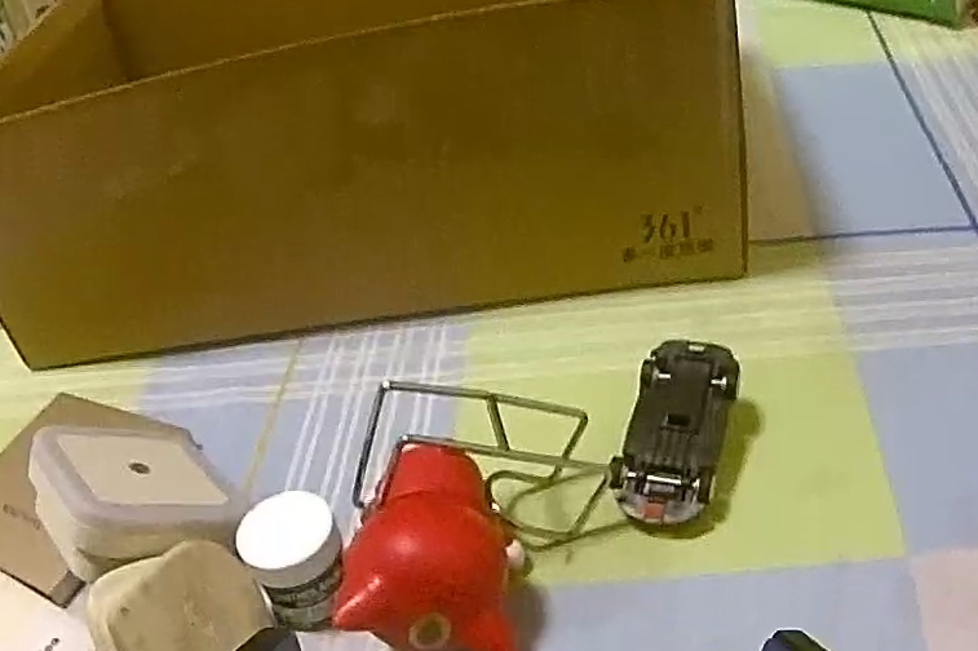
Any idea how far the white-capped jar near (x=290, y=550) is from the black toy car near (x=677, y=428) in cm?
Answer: 12.6 cm
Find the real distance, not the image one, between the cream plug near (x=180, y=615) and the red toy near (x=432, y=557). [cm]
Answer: 7.6 cm
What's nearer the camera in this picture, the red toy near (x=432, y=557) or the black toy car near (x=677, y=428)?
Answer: the red toy
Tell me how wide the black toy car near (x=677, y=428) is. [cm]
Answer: 3.2 cm
